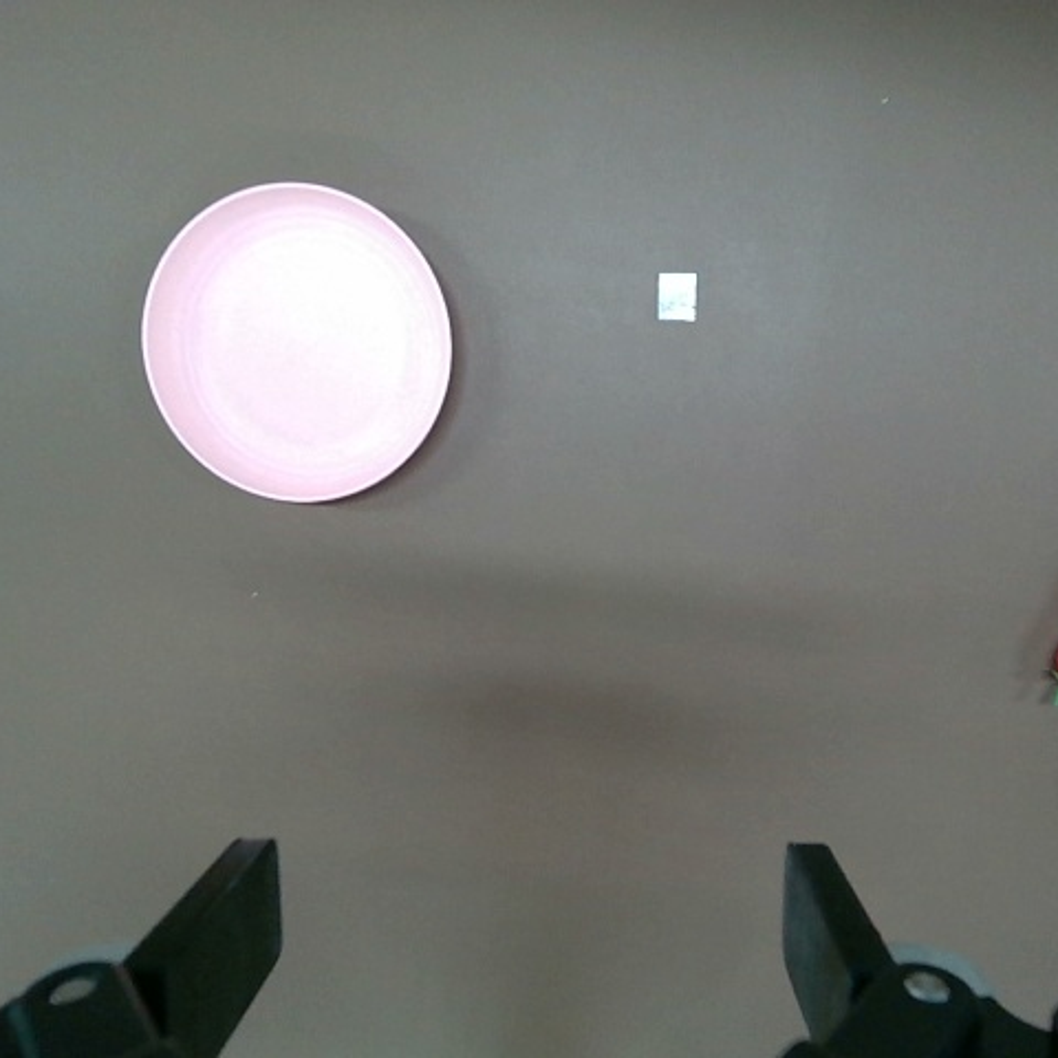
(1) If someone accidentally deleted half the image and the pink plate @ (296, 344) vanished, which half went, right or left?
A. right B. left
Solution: B.
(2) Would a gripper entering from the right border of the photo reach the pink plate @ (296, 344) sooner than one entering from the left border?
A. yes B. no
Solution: B.
